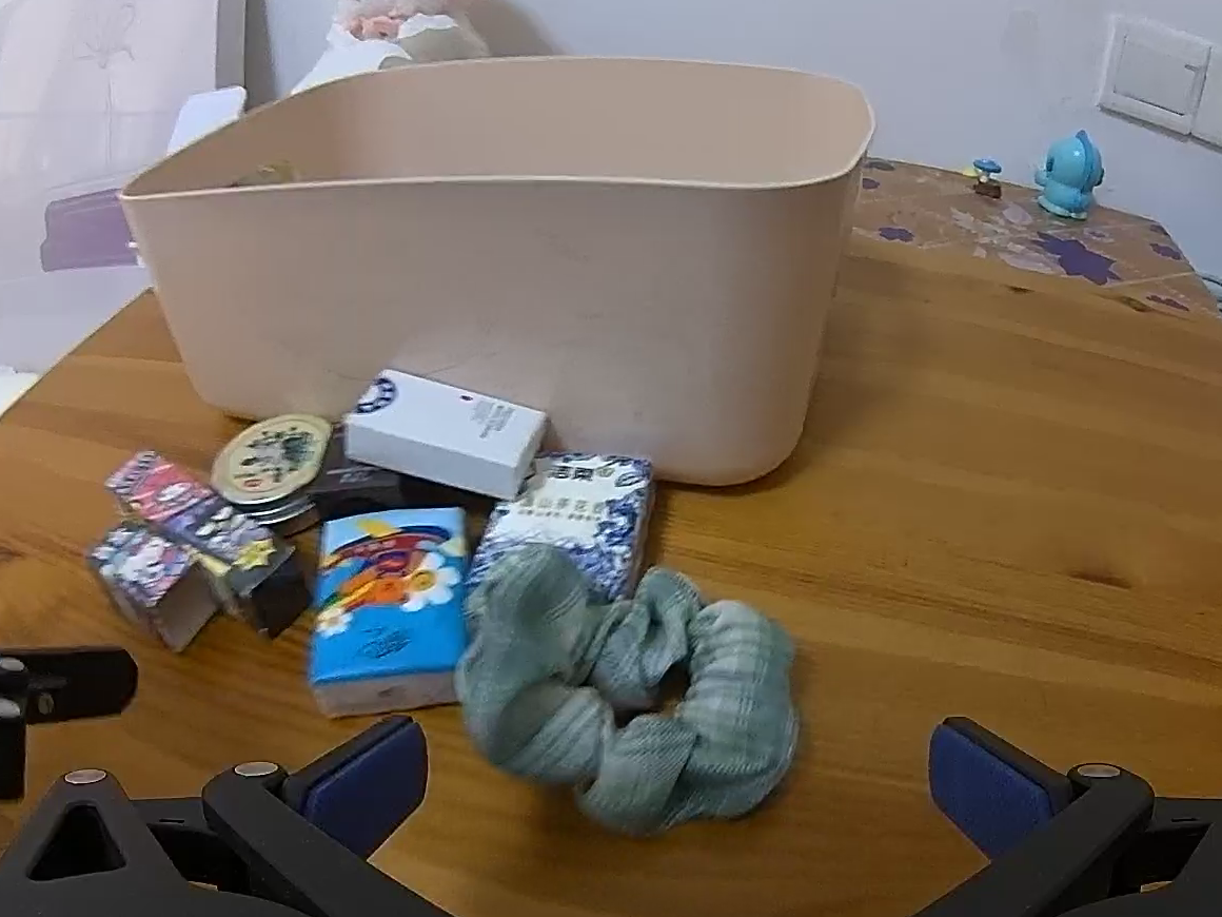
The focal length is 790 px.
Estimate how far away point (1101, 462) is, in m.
0.309
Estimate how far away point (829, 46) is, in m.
0.544
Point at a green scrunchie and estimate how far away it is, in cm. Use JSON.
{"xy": [636, 689], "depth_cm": 20.4}
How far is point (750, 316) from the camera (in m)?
0.224
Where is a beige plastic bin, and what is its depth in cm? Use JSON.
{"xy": [526, 268], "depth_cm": 21.6}
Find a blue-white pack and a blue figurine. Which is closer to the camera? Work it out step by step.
Blue-white pack: pixel (574, 519), depth ≈ 24.2 cm
Blue figurine: pixel (1068, 175), depth ≈ 51.0 cm
Comparison: 24.2 < 51.0
Closer to the camera: blue-white pack
